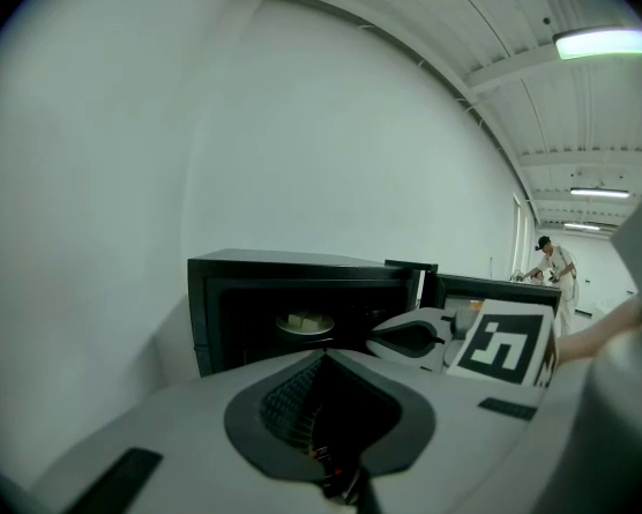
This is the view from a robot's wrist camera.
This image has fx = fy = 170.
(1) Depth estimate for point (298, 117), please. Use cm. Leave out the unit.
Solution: 63.7
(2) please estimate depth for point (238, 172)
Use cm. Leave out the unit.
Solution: 57.7
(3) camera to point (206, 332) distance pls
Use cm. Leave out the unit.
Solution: 17.6
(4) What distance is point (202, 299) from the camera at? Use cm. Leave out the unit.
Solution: 17.3
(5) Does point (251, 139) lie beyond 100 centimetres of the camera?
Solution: No.
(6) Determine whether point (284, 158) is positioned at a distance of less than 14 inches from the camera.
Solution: No.
